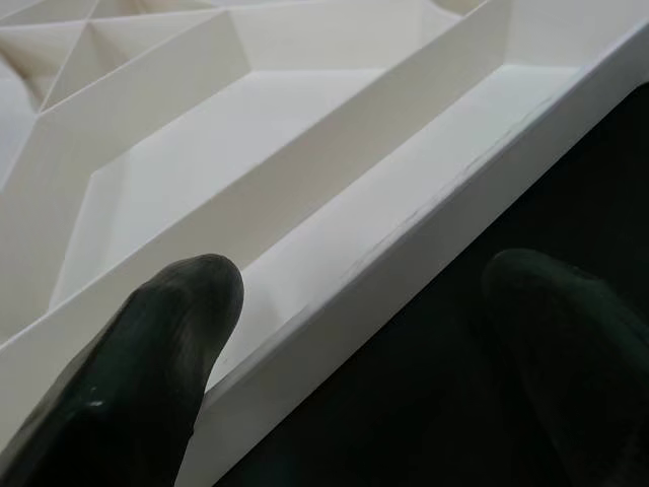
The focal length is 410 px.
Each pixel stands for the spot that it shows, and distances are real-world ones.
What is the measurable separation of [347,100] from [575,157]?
0.275ft

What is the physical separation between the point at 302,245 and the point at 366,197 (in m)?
0.031

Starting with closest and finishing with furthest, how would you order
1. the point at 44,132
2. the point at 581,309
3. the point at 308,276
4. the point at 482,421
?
1. the point at 581,309
2. the point at 482,421
3. the point at 308,276
4. the point at 44,132

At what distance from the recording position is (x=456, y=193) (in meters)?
0.101

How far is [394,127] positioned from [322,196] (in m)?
0.041

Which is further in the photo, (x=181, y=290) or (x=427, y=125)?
(x=427, y=125)

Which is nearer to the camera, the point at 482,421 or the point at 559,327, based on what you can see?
the point at 559,327

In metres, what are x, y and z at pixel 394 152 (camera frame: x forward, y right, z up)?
(0.169, 0.027, 0.037)

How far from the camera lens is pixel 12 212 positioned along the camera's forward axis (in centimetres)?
16.5

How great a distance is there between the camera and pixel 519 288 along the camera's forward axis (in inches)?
3.27

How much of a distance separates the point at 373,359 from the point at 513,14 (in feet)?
0.514

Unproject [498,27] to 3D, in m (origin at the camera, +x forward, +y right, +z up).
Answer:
(0.174, 0.073, 0.092)

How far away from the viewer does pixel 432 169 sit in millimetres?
158

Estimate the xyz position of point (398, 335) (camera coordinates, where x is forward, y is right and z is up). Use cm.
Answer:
(11.9, 2.0, -2.7)

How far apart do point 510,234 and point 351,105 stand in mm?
71

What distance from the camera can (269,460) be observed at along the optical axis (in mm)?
109

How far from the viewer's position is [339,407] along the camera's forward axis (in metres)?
0.113

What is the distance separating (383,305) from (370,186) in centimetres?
6.3

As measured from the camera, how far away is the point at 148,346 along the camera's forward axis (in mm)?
62

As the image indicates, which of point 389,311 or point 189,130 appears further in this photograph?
point 189,130

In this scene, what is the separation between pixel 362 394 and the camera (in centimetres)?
11.3

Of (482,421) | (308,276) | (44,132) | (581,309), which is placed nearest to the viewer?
(581,309)

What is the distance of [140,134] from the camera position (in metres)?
0.232
